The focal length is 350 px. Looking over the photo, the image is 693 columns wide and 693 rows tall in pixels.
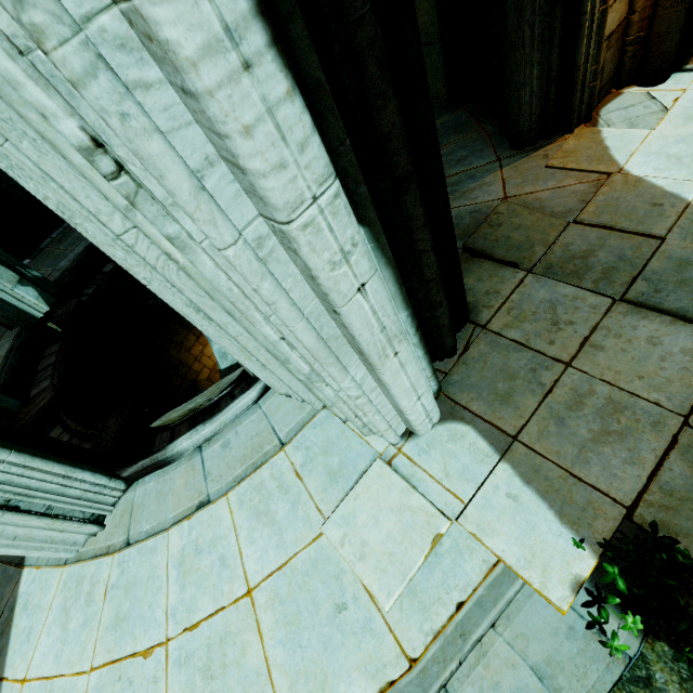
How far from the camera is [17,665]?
11.2ft

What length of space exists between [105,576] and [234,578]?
1.62 meters

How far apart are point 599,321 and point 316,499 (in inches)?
117

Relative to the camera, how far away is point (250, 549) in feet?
10.3

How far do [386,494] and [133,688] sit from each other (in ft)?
8.73

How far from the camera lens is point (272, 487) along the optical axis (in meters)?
3.40

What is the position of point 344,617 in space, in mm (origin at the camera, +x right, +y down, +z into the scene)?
(-12, 2035, 2600)

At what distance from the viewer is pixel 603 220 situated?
3.54 metres

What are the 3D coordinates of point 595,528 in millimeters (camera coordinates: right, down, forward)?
(1656, 1216, 2309)

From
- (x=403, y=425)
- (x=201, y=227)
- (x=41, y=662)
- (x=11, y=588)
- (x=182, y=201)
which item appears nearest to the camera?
(x=182, y=201)

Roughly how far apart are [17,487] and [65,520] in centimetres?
61

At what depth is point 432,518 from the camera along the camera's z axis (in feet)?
8.75

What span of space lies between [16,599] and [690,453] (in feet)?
21.4

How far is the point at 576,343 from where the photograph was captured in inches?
118

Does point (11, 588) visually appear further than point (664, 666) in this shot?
Yes

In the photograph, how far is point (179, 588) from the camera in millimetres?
3211

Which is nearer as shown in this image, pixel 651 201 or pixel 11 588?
pixel 651 201

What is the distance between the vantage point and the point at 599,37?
12.4 ft

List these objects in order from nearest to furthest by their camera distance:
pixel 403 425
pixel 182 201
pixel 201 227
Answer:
pixel 182 201, pixel 201 227, pixel 403 425

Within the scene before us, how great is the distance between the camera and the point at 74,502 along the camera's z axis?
12.0ft

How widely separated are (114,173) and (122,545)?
13.2ft

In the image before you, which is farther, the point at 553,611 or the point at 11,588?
the point at 11,588

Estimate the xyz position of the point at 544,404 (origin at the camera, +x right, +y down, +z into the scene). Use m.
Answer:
(1.62, 0.47, 2.84)
